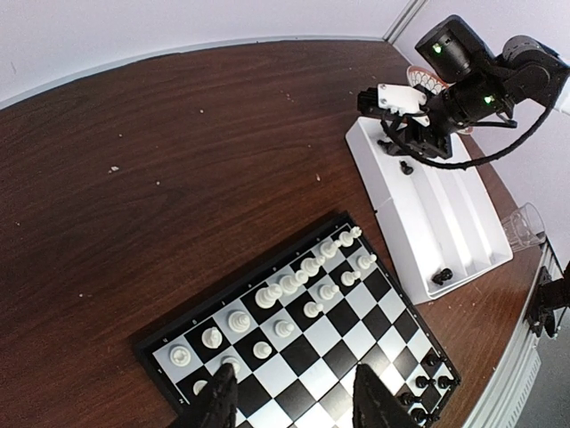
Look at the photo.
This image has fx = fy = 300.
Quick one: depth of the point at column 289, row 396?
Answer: 24.9 centimeters
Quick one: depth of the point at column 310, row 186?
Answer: 38.0 centimeters
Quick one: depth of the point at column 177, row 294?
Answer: 26.7 centimeters
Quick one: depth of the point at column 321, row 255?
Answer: 32.1 centimeters
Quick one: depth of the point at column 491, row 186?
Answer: 58.6 centimeters
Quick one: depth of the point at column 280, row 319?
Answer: 27.7 centimeters
